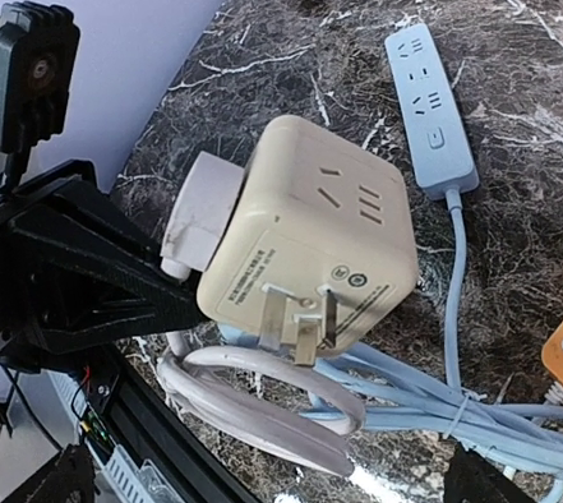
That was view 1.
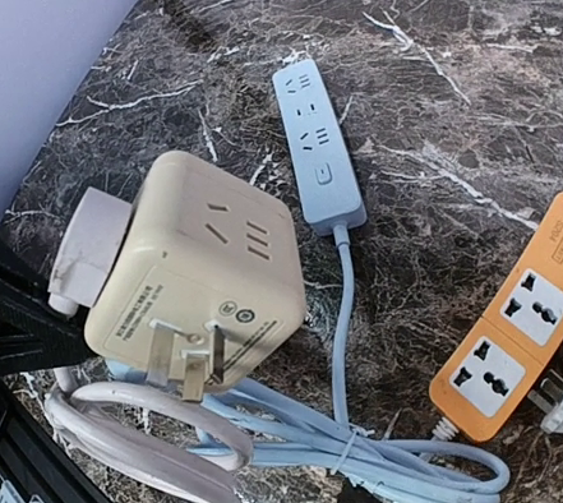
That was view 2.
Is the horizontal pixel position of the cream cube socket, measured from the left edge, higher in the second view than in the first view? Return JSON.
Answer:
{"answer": "no"}
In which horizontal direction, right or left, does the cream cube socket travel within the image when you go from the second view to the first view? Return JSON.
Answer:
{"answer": "right"}
